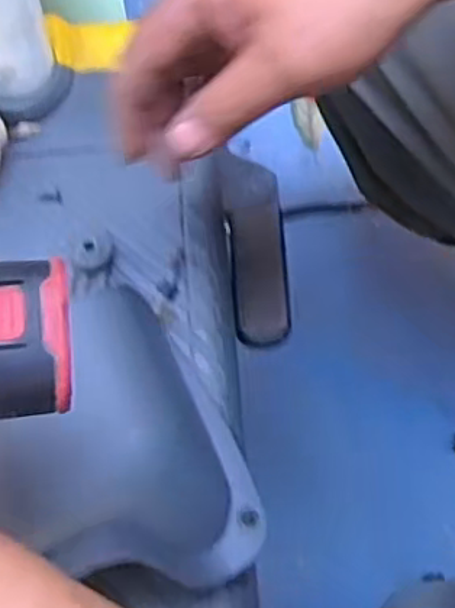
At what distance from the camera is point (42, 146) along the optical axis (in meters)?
0.527

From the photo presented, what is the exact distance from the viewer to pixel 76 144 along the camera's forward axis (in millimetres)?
531

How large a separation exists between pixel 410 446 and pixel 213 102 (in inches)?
21.59

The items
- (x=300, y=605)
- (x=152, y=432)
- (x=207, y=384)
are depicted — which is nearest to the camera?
(x=152, y=432)

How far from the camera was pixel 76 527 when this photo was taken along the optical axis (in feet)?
1.308

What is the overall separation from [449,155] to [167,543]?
0.292 metres

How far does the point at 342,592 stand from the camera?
2.579 feet

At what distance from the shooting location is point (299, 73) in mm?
336

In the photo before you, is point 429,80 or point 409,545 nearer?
point 429,80

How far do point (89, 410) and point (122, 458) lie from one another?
28 mm

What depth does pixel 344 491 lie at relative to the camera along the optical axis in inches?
32.12

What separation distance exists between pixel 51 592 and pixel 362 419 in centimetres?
60.6

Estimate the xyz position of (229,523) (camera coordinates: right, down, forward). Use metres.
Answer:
(0.001, 0.111, 0.455)

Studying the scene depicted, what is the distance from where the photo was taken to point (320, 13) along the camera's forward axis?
326 mm

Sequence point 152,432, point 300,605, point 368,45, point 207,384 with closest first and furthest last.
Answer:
point 368,45 → point 152,432 → point 207,384 → point 300,605

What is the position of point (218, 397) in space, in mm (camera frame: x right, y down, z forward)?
(-6, 53, 498)

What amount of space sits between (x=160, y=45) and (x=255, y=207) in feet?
0.785

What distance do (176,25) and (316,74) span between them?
0.065m

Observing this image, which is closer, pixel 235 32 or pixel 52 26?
pixel 235 32

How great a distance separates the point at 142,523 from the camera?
413mm

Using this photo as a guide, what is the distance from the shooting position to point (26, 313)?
0.268 metres

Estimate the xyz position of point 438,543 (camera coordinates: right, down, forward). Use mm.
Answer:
(188, 210, 795)

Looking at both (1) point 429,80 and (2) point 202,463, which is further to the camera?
(1) point 429,80
